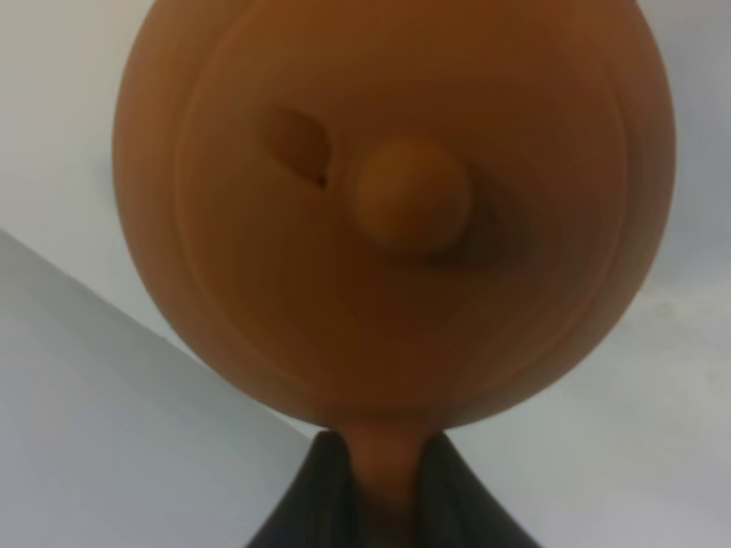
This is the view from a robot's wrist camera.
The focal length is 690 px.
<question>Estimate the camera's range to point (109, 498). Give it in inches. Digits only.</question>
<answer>13.6</answer>
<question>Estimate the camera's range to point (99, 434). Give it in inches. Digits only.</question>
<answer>13.3</answer>
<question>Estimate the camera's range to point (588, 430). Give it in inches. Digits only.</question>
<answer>10.6</answer>
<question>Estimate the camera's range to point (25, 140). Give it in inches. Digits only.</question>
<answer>10.6</answer>
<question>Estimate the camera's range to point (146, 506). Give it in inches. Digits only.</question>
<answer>13.8</answer>
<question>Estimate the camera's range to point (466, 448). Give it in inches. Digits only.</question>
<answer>12.0</answer>
